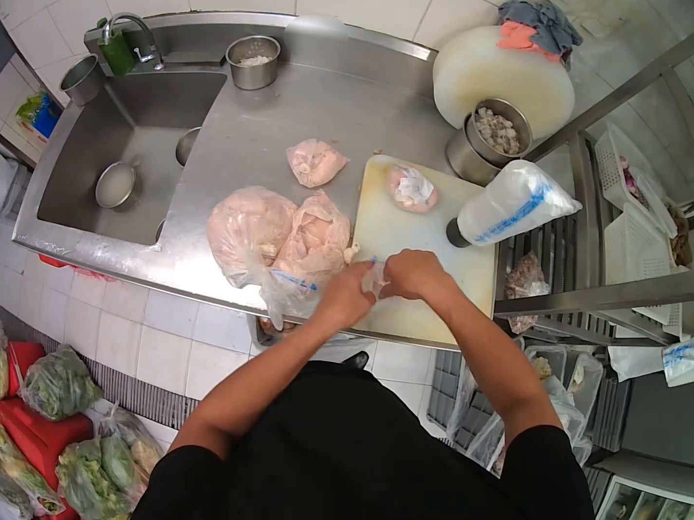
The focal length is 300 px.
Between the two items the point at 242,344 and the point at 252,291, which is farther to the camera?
the point at 242,344

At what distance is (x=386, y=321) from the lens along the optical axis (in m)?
0.59

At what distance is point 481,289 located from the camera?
627 mm

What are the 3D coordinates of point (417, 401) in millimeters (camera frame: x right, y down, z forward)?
(387, 770, 1483)

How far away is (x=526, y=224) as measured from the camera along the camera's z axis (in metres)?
0.43

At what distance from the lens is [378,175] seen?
2.168ft

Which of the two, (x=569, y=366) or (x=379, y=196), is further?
(x=569, y=366)

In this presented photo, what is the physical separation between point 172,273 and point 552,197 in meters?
0.72

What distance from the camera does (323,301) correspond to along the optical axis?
0.46 meters

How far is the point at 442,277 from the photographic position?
1.430 feet

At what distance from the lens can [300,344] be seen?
0.41 meters

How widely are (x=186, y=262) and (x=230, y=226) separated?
0.503 feet

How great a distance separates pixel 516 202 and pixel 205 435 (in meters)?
0.54

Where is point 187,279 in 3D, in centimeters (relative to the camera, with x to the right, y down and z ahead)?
(-33.8, 3.8, 57.1)

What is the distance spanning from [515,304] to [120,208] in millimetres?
1347

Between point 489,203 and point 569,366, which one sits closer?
point 489,203

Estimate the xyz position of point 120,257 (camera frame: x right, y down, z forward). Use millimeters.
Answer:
(-520, -15, 547)

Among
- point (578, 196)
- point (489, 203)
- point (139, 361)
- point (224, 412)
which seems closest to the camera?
point (224, 412)

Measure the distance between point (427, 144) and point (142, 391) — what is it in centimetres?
173.5

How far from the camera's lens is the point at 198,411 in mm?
315

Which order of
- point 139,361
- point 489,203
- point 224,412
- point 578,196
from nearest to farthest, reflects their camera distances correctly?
point 224,412 → point 489,203 → point 578,196 → point 139,361

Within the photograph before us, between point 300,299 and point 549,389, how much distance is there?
1.37 metres

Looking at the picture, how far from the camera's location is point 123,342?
1227mm
